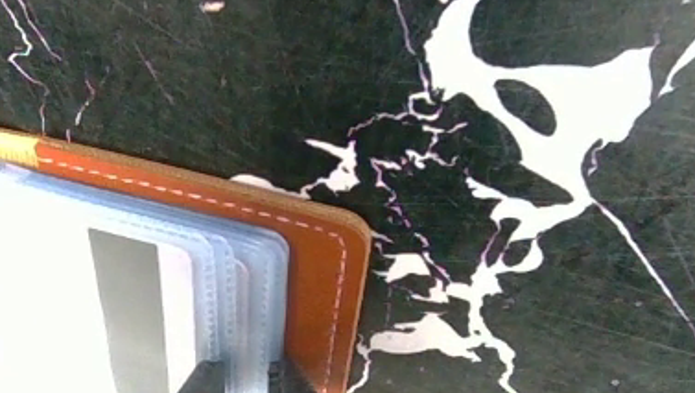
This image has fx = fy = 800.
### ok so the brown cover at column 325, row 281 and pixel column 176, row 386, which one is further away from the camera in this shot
pixel column 176, row 386

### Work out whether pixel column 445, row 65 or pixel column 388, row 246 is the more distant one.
pixel column 388, row 246

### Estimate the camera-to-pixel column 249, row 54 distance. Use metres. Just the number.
0.111

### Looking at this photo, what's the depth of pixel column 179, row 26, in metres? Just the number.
0.111

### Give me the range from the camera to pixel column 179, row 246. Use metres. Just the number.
0.128

